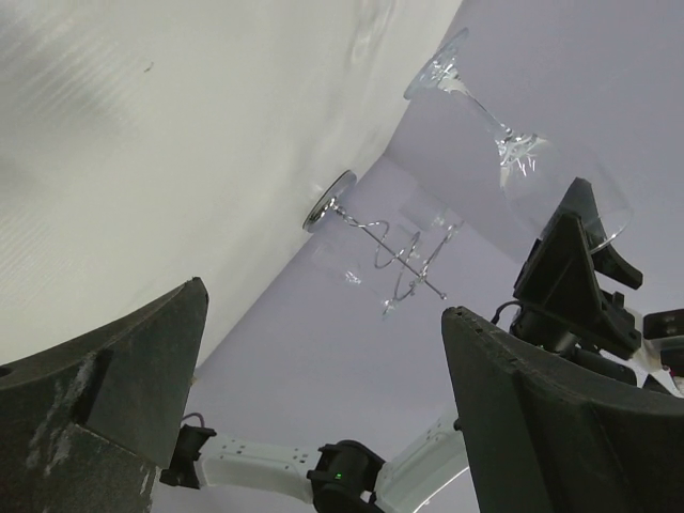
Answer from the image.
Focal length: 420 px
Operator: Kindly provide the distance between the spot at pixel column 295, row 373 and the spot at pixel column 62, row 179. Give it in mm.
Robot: That's roughly 892 mm.
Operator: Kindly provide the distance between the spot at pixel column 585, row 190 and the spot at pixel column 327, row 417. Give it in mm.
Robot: That's roughly 837 mm.
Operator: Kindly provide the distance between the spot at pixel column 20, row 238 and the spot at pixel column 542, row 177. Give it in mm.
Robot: That's roughly 341 mm.
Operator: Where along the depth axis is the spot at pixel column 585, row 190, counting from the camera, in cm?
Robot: Around 31.5 cm.
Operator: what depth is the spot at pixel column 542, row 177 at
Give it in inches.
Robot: The camera is 13.1 in from the spot at pixel column 542, row 177.
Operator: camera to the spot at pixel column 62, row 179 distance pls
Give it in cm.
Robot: Roughly 17.1 cm from the viewpoint.
